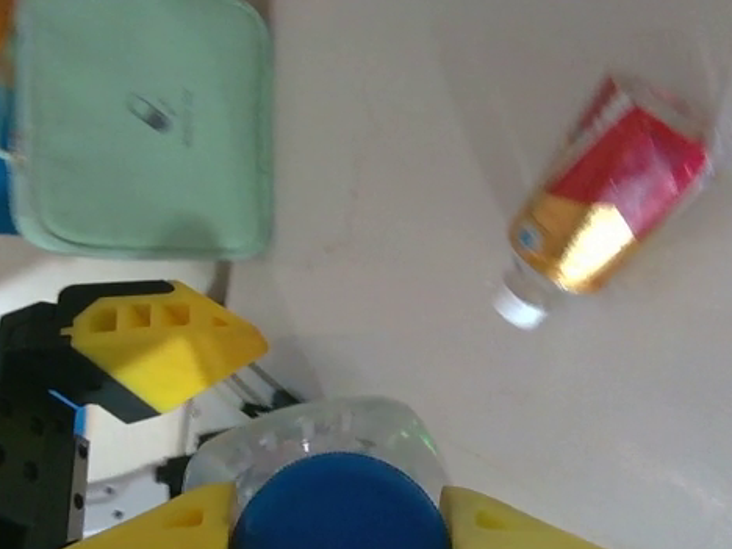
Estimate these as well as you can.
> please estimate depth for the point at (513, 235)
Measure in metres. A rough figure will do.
0.32
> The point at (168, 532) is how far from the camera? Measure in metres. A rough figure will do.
0.07
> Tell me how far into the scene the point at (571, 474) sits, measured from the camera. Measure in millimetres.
353
